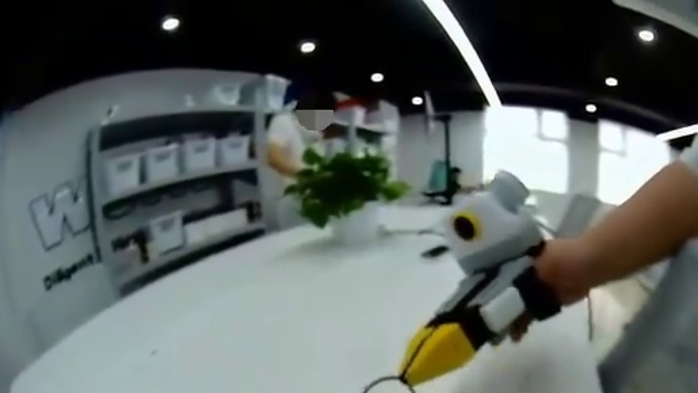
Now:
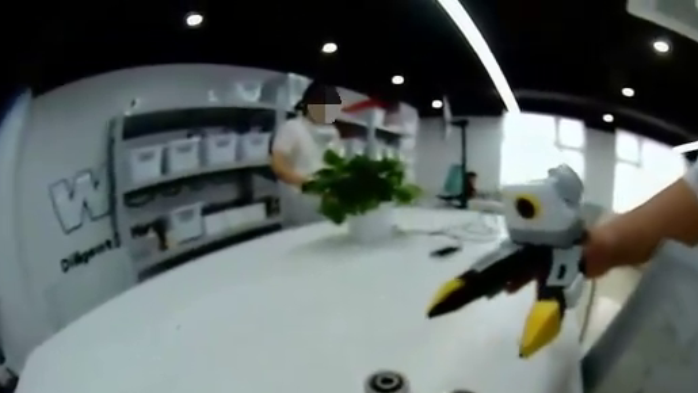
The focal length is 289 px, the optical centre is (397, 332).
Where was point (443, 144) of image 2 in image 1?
[427, 140]
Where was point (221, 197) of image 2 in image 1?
[202, 204]
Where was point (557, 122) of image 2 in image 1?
[539, 114]
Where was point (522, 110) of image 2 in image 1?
[503, 103]
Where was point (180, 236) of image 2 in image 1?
[162, 247]
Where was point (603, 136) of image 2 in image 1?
[586, 126]
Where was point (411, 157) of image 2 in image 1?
[393, 155]
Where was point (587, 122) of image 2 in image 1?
[570, 113]
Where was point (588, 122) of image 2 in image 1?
[571, 113]
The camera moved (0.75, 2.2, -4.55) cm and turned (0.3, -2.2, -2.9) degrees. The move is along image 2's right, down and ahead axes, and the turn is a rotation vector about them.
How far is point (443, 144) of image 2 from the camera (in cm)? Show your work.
Match in image 1: (427, 140)
Lens distortion: too large to triangulate
Estimated depth ≈ 432.9 cm
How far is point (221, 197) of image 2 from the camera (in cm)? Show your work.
Match in image 1: (202, 204)
Lens distortion: too large to triangulate
Estimated depth ≈ 217.8 cm
